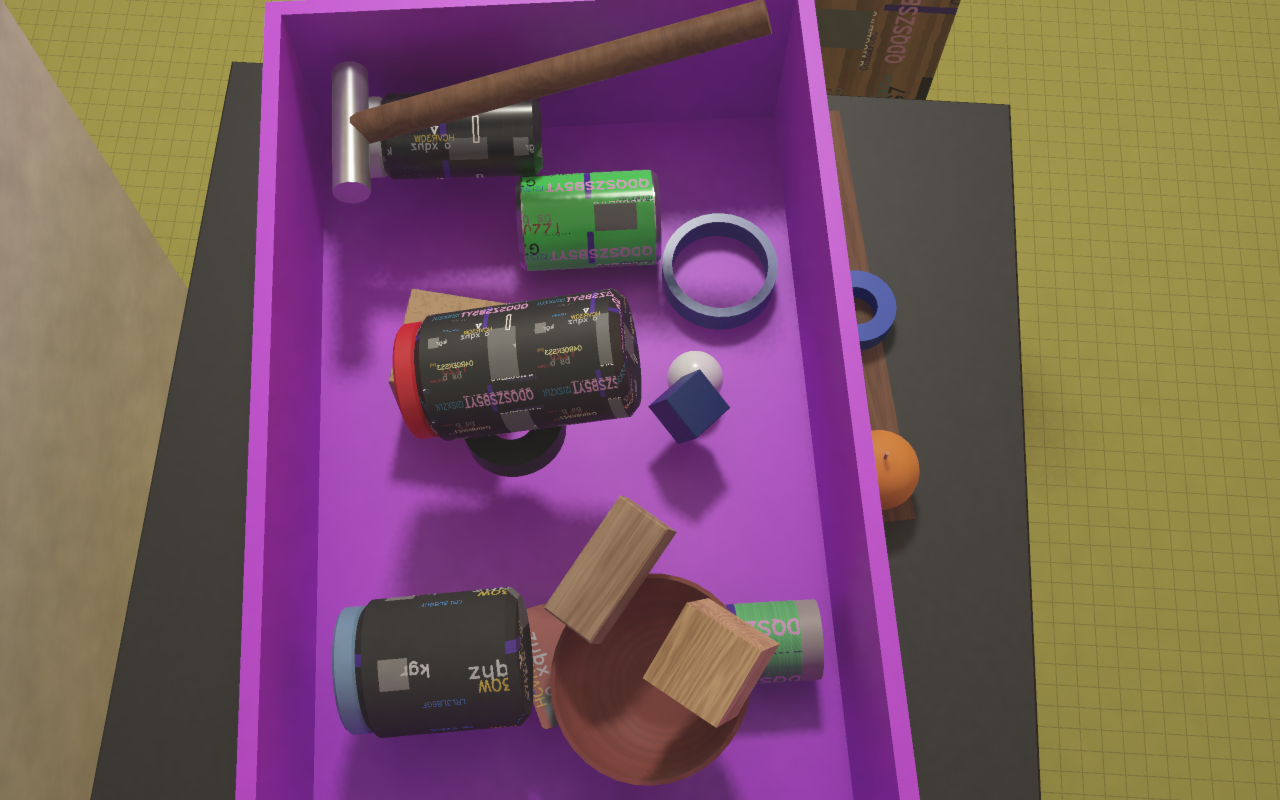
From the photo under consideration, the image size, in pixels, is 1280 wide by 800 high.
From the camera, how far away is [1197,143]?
6.390ft

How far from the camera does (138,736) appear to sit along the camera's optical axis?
101.5cm

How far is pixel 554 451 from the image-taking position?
99.7 centimetres

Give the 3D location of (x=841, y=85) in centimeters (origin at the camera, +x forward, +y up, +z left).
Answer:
(166.4, 36.6, -23.4)

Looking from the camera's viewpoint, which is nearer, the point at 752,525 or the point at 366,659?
the point at 366,659

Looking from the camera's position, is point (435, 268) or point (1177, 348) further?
point (1177, 348)

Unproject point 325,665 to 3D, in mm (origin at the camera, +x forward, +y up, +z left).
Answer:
(1032, -192, 227)

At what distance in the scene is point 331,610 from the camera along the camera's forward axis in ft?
3.44

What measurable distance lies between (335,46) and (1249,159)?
53.71 inches

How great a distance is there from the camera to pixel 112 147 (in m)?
1.93

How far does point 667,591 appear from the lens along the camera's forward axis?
37.85 inches

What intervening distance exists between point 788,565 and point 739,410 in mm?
128

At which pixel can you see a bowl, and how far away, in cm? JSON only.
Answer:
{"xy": [626, 704], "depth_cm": 97.3}

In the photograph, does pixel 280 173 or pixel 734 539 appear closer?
pixel 280 173

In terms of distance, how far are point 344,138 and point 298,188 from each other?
59 millimetres

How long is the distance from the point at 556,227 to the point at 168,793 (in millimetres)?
494

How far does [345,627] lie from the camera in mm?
914

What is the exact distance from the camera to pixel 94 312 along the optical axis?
1.41 metres
